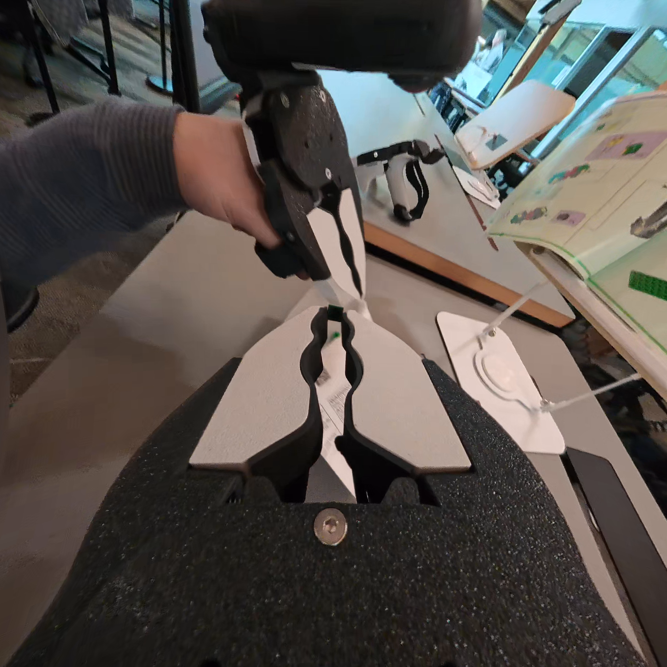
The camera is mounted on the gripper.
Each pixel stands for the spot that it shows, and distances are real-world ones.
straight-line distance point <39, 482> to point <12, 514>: 0.018 meters.
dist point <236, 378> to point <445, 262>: 0.504 meters.
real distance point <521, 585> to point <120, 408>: 0.266 meters.
